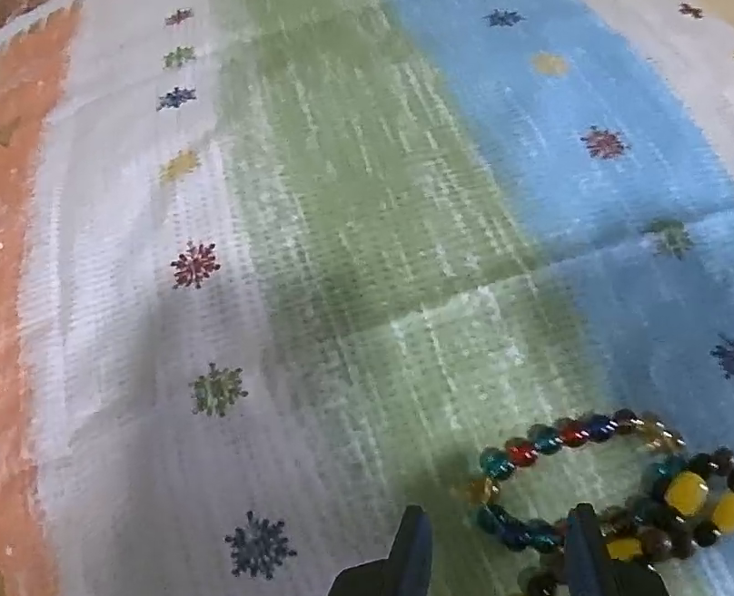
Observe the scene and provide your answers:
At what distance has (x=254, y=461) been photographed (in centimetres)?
18.2

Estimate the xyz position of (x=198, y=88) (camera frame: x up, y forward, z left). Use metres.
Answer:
(0.119, 0.292, 0.099)

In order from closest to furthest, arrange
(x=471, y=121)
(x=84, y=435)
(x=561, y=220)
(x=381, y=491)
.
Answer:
(x=381, y=491) < (x=84, y=435) < (x=561, y=220) < (x=471, y=121)

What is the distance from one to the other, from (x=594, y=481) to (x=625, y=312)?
0.068 m

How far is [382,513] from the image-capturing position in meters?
0.169

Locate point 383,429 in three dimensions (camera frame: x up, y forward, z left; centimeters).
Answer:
(-4.4, 18.4, -0.5)

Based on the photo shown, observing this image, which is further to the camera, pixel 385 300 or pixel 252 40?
pixel 252 40

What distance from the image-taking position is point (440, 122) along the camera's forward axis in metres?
0.255

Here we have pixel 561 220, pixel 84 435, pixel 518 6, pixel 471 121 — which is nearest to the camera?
pixel 84 435

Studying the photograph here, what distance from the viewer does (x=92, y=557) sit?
0.170 m

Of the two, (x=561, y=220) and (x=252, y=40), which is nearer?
(x=561, y=220)

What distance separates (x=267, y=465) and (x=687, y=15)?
375 millimetres

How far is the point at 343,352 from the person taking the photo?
20.0cm

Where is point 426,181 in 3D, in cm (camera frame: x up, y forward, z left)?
(5.0, 23.7, -2.4)

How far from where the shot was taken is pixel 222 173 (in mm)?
252

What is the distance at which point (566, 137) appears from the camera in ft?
0.799

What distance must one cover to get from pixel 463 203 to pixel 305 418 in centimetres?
10.8

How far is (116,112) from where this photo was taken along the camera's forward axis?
293mm

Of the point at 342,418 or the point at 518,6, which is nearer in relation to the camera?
the point at 342,418

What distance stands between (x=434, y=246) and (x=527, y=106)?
97mm

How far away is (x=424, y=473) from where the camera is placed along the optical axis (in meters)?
0.175

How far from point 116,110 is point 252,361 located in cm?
19.7

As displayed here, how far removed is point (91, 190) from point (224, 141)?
7.4 cm
